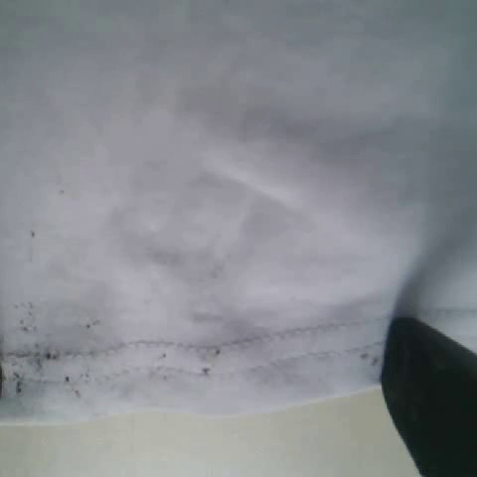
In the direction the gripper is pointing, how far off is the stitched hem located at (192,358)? 0.006 m
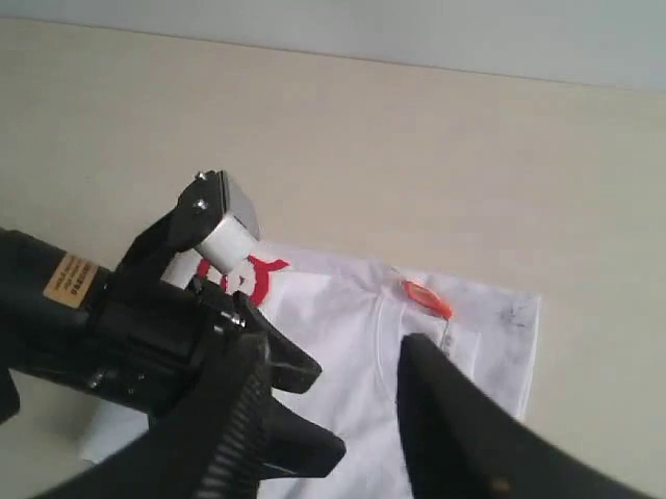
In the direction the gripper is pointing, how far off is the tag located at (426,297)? 0.315 m
